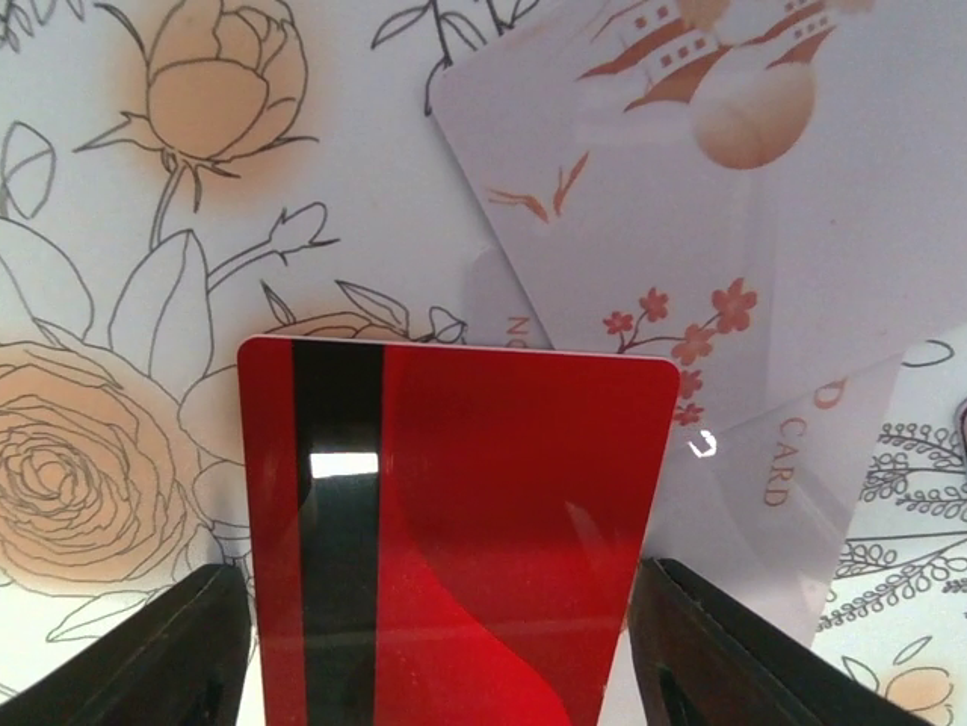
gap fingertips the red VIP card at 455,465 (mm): 24
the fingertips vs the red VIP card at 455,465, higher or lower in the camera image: lower
